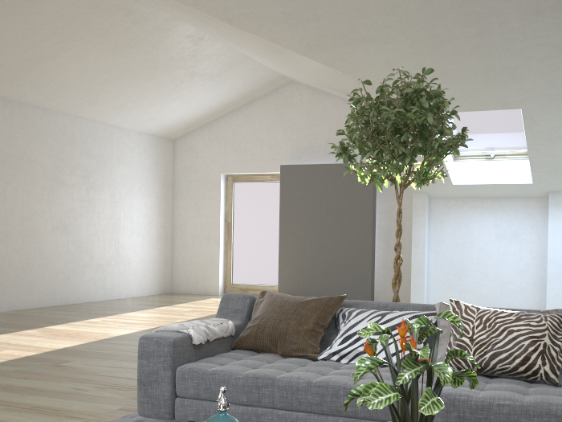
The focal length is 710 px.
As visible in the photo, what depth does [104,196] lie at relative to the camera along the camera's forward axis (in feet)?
37.0

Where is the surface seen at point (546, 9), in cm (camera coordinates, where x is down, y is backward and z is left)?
(-177, -631, -233)

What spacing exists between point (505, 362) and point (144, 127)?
975cm

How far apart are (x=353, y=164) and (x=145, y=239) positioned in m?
8.59

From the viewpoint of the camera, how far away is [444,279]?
10138 mm

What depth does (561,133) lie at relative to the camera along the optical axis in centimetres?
810

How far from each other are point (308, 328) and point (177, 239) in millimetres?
9564

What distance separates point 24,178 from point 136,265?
9.35 feet

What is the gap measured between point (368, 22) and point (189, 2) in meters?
1.76

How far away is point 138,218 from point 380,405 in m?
10.6

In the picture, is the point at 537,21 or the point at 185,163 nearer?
the point at 537,21

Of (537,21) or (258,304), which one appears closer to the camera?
(258,304)

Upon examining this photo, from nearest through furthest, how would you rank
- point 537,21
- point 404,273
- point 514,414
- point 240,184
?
point 514,414 < point 537,21 < point 404,273 < point 240,184

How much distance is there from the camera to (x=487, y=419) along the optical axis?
2.73 meters

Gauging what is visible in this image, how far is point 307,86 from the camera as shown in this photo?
12.1 metres

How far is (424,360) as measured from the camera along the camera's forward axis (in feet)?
6.34

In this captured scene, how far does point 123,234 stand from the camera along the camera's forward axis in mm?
11707

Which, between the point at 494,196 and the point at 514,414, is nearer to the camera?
the point at 514,414

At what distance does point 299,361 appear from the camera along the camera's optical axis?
3.48 metres

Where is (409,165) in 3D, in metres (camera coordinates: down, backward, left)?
(-0.26, -4.11, -0.74)

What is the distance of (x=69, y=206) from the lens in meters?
10.5

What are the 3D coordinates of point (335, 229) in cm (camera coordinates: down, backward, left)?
(30, -1141, -88)

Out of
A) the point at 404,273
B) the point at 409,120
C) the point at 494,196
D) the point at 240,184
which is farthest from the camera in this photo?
the point at 240,184
